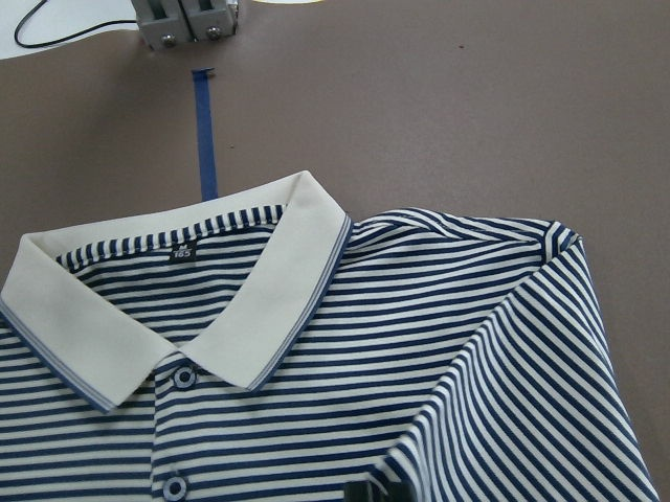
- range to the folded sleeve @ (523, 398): 0.220 m.
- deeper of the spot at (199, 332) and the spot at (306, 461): The spot at (199, 332).
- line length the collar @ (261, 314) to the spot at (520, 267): 0.140 m.
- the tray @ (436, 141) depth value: No tray visible.
